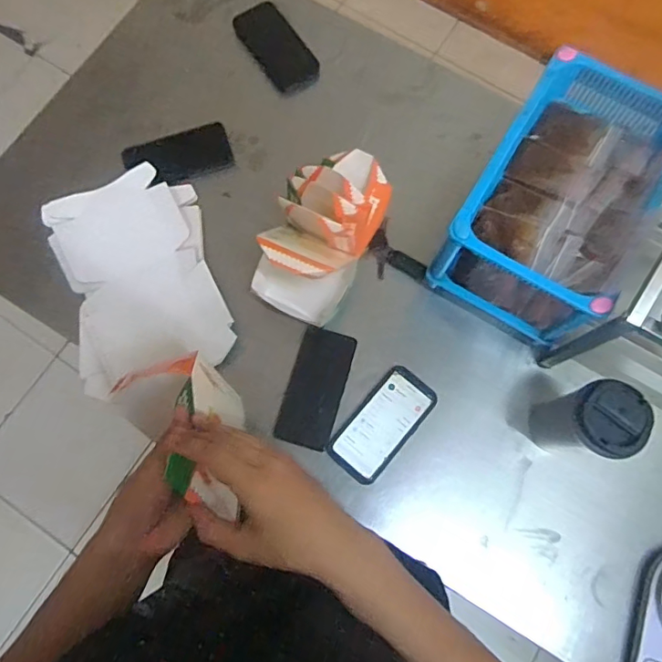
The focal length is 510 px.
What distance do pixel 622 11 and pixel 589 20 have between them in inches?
3.83

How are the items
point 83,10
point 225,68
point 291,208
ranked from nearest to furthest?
point 291,208, point 225,68, point 83,10

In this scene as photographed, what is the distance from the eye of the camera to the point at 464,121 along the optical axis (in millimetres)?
824

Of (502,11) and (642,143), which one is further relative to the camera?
(502,11)

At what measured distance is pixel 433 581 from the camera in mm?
616

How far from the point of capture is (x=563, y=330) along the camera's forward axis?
0.659 m

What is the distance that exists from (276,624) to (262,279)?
0.423 meters

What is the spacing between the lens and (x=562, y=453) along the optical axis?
688mm

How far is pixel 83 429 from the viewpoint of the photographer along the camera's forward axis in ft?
4.650

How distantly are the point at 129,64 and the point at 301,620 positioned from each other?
2.752 feet

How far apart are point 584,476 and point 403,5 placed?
5.974ft

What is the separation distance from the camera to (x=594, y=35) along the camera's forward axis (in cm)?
153.0

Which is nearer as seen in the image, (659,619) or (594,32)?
(659,619)

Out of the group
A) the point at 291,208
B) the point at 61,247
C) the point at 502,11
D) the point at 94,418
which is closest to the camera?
the point at 291,208

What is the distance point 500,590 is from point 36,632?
51.5cm

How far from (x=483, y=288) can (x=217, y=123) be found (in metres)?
0.496

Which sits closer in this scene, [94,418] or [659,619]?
[659,619]

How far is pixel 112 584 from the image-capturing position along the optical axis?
0.423 m

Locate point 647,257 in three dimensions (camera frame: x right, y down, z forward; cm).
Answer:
(34.7, -8.0, 56.1)

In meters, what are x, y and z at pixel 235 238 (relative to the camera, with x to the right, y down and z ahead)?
(-0.143, -0.139, 0.772)

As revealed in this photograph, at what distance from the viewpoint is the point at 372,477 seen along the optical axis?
67.2 cm

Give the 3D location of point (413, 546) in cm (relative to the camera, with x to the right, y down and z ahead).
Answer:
(10.7, 28.0, 66.7)

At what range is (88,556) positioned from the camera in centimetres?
42.0
